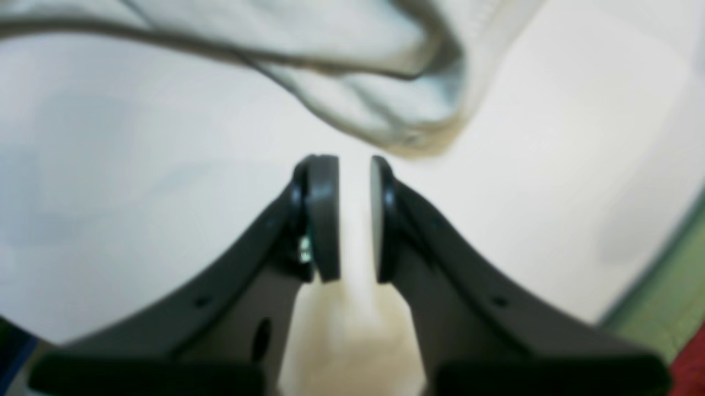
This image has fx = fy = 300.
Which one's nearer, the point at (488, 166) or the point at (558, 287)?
the point at (488, 166)

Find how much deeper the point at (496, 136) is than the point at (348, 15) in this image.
1.8 inches

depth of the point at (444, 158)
7.1 inches

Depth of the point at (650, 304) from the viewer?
10.5 inches

